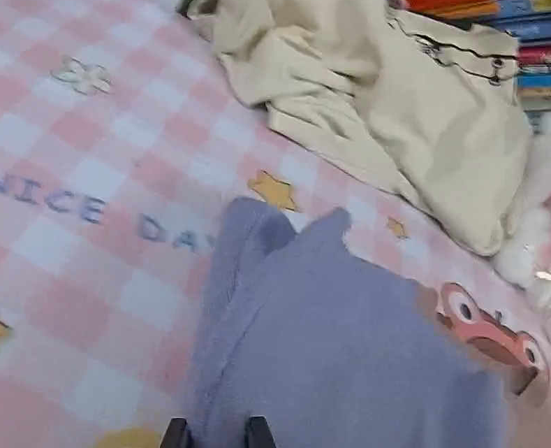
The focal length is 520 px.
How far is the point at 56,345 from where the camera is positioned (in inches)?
7.40

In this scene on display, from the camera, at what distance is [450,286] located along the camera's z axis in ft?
1.25

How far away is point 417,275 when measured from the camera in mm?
364

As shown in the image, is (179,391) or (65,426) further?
(179,391)

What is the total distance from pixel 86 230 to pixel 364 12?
0.898 ft

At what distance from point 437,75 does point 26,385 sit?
395 mm

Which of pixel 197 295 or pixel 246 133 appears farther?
pixel 246 133

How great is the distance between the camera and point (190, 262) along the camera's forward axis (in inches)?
10.02

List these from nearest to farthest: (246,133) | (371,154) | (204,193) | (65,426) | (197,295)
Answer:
(65,426) → (197,295) → (204,193) → (246,133) → (371,154)

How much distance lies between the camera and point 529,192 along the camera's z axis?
42.2cm

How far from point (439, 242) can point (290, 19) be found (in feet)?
0.70

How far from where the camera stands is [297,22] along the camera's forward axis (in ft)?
1.28

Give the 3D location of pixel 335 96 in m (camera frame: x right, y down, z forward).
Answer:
(0.048, -0.101, 0.401)

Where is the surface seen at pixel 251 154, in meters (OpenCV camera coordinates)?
(-0.015, -0.047, 0.345)

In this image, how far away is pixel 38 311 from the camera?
192mm

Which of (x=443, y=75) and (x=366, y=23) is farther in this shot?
(x=443, y=75)

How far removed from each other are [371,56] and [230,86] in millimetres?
111

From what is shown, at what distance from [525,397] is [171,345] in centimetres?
24.7

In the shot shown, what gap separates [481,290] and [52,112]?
346 mm

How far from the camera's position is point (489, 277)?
1.418 ft

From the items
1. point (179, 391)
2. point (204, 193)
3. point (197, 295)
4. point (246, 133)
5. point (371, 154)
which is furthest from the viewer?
point (371, 154)

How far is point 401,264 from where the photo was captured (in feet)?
1.19

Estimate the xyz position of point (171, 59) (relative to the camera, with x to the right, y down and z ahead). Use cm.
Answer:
(-7.5, -12.6, 37.5)
